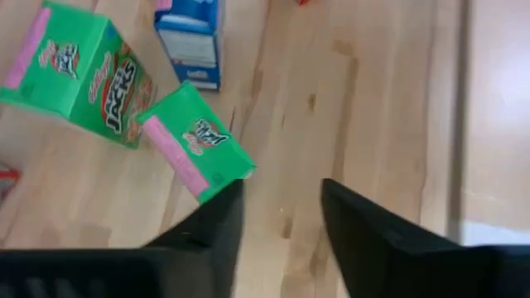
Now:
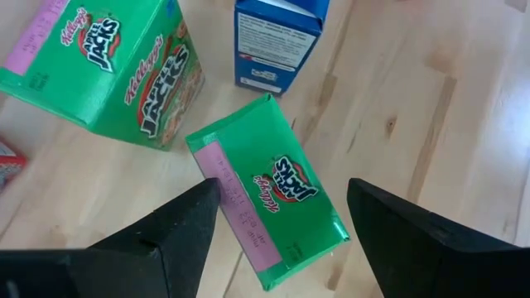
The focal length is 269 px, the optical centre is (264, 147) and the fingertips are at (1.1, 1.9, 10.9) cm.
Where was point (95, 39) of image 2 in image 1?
[62, 58]
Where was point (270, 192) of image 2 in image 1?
[195, 142]
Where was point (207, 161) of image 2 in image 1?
[151, 129]
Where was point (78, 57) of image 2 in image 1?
[52, 71]
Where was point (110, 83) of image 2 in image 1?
[76, 86]
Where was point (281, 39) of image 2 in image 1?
[194, 43]
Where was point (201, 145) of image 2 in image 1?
[145, 119]
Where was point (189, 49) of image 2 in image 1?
[135, 63]
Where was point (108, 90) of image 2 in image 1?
[76, 91]
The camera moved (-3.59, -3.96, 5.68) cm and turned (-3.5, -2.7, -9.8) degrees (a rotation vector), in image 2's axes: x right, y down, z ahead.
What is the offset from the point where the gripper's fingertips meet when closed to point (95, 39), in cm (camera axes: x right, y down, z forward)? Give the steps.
Match in image 1: (62, 58)
Lens distortion: small
Corrected for the turn = (62, 58) rotated by (3.5, 2.7, 9.8) degrees = (95, 11)
Shift in y = 11 − 39 = -28 px
Pixels from centre = 11 − 147 = -136 px
Depth = (focal length × move down − pixels from centre × move ahead) / shift = (269 × (-3.96) − (-136) × 5.68) / (-28) = (-1065.24 − (-772.48)) / (-28) = -292.76 / (-28) = 10.5 cm
Right of the camera = (x − centre x) × depth / focal length = (95 − 264) × 10.5 / 269 = -6.6 cm
Down from the camera = (y − centre y) × depth / focal length = (39 − 147) × 10.5 / 269 = -4.2 cm
Offset = (right, down, depth) − fingertips = (-6.6, -4.2, 10.5) − (1.1, 1.9, 10.9) = (-7.7, -6.1, -0.4) cm
Between the fingers? no
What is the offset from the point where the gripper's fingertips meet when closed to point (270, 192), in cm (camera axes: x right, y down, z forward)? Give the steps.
Match in image 1: (195, 142)
Lens distortion: small
Corrected for the turn = (195, 142) rotated by (3.5, 2.7, 9.8) degrees = (211, 115)
Shift in y = 115 − 192 = -77 px
Pixels from centre = 115 − 147 = -32 px
Depth = (focal length × move down − pixels from centre × move ahead) / shift = (269 × (-3.96) − (-32) × 5.68) / (-77) = (-1065.24 − (-181.76)) / (-77) = -883.48 / (-77) = 11.5 cm
Right of the camera = (x − centre x) × depth / focal length = (270 − 264) × 11.5 / 269 = 0.3 cm
Down from the camera = (y − centre y) × depth / focal length = (192 − 147) × 11.5 / 269 = 1.9 cm
Offset = (right, down, depth) − fingertips = (0.3, 1.9, 11.5) − (1.1, 1.9, 10.9) = (-0.8, 0.0, 0.6) cm
Between the fingers? maybe
